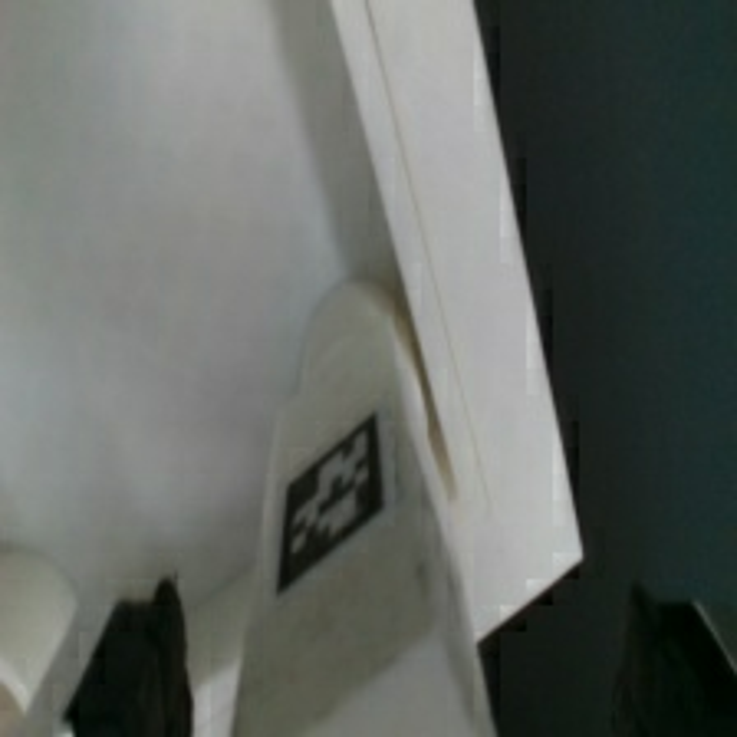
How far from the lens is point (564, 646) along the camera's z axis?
0.184 metres

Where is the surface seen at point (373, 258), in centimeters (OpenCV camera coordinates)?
(0.0, -1.7, 14.9)

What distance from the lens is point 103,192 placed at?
14.0 cm

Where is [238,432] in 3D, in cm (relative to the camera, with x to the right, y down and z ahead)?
(-4.1, 1.2, 15.8)

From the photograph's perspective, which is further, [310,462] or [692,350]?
[692,350]

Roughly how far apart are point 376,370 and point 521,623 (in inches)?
3.81

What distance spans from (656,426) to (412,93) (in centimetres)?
10.8

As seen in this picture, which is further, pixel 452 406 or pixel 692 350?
pixel 692 350

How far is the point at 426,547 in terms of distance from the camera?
7.8 cm

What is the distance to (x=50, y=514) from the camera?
0.159 metres

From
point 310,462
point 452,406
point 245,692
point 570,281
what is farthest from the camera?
point 570,281

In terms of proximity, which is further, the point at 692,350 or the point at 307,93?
the point at 692,350

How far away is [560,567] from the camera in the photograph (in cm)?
14.7

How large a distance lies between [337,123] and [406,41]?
0.032m

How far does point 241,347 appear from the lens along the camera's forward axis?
0.152 metres

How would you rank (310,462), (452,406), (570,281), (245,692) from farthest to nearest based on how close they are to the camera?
(570,281) > (452,406) > (310,462) > (245,692)

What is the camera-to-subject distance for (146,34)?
13.3cm

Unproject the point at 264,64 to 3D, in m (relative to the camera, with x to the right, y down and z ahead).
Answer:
(-0.028, -0.044, 0.136)

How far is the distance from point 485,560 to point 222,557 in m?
0.083

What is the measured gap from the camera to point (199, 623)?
0.165 m

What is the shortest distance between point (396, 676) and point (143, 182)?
0.110m

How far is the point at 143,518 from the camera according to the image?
16.2 cm

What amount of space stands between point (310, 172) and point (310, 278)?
1.7cm
